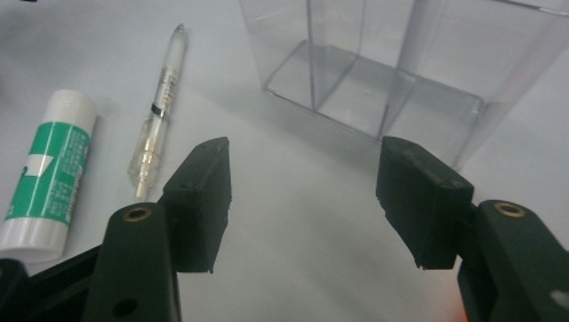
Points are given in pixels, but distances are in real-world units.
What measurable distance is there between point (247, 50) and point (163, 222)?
6.92 inches

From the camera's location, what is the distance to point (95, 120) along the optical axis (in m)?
0.19

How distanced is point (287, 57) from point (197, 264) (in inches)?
4.51

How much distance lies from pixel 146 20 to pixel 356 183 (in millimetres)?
225

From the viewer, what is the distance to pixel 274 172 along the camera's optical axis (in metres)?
0.16

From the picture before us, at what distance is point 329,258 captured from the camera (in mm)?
132

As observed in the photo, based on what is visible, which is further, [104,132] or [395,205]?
[104,132]

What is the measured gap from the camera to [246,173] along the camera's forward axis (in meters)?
0.16

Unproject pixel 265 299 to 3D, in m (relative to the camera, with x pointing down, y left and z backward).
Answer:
(0.060, 0.008, -0.126)

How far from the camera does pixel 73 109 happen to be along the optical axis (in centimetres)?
17.1

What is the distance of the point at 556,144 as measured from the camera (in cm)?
15.0

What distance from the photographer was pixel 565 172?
142 millimetres

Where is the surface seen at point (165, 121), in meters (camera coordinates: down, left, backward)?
(-0.025, 0.074, -0.183)

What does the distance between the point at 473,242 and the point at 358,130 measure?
102 millimetres

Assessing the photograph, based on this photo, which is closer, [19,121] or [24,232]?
[24,232]

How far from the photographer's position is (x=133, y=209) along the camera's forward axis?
2.74 inches

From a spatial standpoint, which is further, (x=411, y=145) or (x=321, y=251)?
(x=321, y=251)
